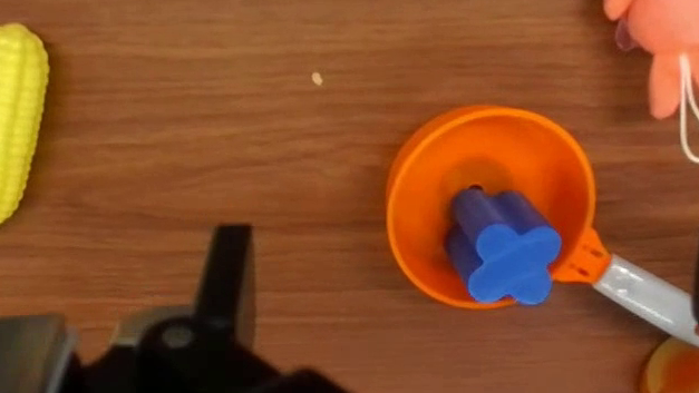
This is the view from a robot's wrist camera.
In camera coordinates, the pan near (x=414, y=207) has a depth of 0.36 m.
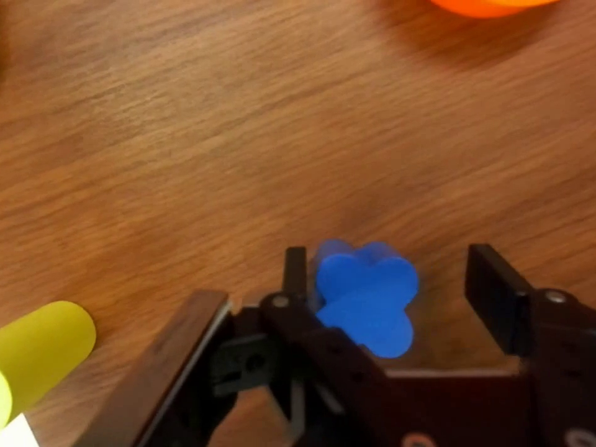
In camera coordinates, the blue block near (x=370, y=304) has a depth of 0.15 m.
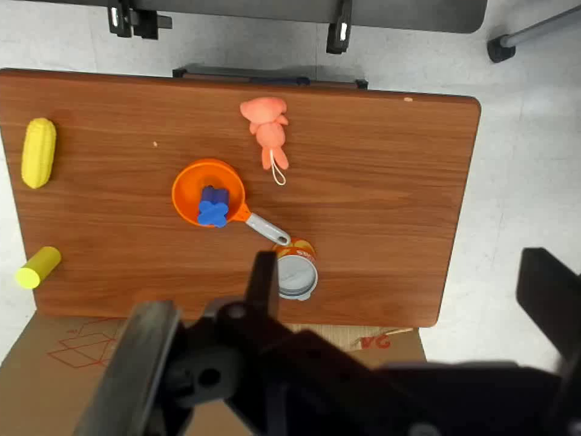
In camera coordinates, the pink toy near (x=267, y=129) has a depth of 0.52 m.
